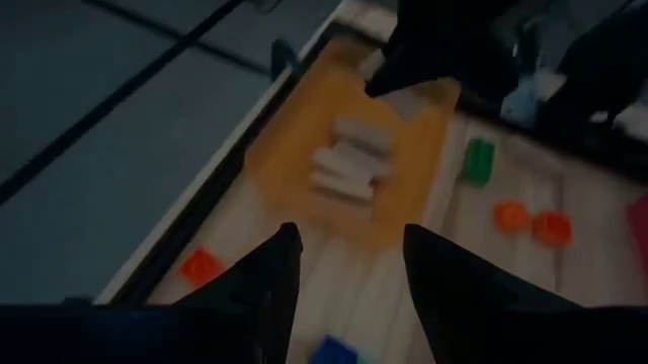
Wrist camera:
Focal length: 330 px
what sideways move puts the gripper in line with the small block at column 204, row 267? A rough figure will do. Write numbers in words.
One hundred twenty-eight millimetres to the left
How far should you strafe to line up with the green block at column 480, row 151? A rough figure will do. Write numbers in words.
One hundred ninety-four millimetres to the right
how much further forward from the fingertips to the small block at column 204, row 267
A rough figure will do. Write numbers in words.
One hundred sixty-nine millimetres
